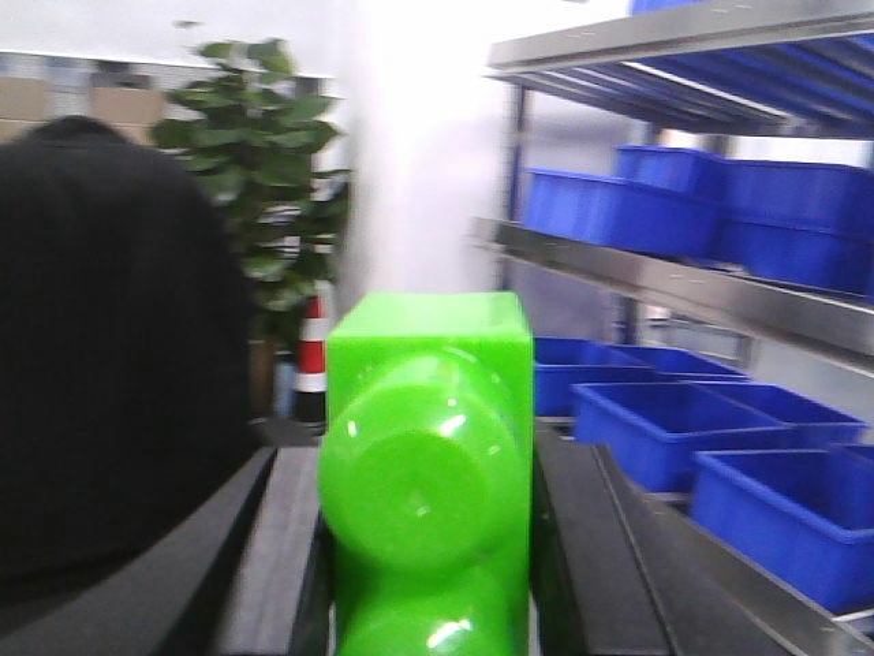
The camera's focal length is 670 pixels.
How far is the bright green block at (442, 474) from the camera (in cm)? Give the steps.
True span ≈ 2.7 cm
Edge pixels: (320, 474), (531, 474)
Span in the image = 531 - 320 = 211 px
Distance = focal length · true span / span in the image = 670 · 2.7 / 211 = 8.6 cm
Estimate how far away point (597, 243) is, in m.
1.72
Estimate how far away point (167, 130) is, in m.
2.33
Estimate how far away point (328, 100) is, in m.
2.42
